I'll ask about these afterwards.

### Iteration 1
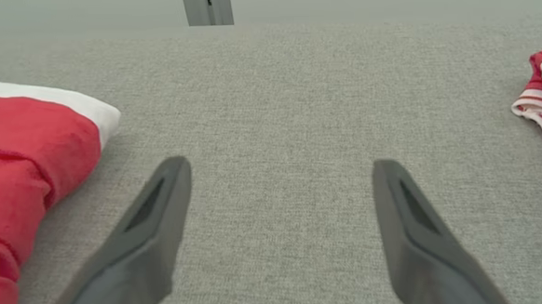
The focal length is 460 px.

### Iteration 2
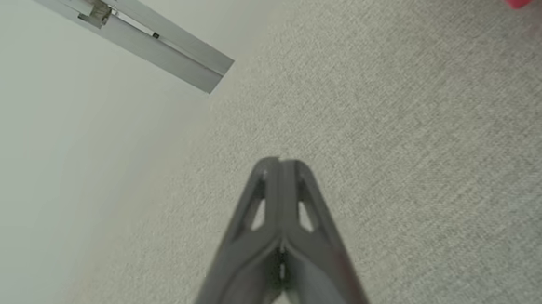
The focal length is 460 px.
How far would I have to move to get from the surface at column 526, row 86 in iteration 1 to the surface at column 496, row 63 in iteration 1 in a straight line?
49 millimeters
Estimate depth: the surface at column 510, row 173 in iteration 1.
234 millimeters
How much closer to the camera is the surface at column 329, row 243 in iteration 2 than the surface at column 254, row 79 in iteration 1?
247 millimeters
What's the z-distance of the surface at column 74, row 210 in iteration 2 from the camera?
694 millimeters
